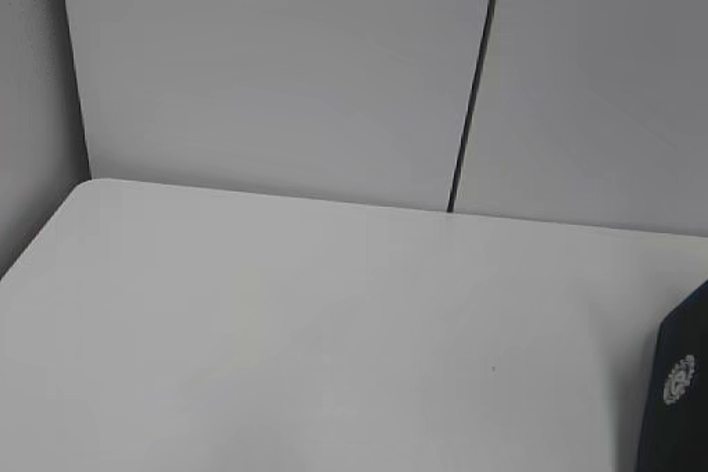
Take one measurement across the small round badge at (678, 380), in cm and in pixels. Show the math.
Actual size ≈ 3.5 cm
Endpoints: (667, 404), (691, 356)
Size in the image = √((691 - 667)² + (404 - 356)²) = 54 px
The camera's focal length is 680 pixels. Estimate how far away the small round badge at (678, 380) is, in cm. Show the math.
Depth = focal length · actual size / size in the image = 680 · 3.5 / 54 = 44.1 cm
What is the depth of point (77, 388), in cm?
46.1
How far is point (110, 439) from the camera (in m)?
0.432
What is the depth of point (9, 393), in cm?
45.4
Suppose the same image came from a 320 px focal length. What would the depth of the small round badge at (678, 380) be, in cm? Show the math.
Depth = focal length · actual size / size in the image = 320 · 3.5 / 54 = 20.7 cm
